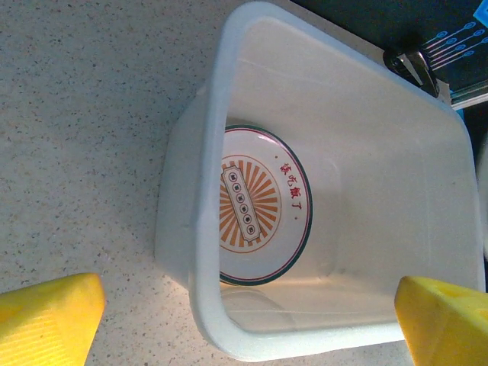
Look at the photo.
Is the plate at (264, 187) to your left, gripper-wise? no
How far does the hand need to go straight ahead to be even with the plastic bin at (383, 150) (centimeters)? 30.9 cm
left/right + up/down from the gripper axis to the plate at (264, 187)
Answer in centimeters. 1.9 cm right; 9.6 cm down
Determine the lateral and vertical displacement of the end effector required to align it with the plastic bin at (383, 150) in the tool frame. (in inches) 7.1 in right; 2.7 in down
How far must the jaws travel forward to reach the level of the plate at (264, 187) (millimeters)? 251 mm
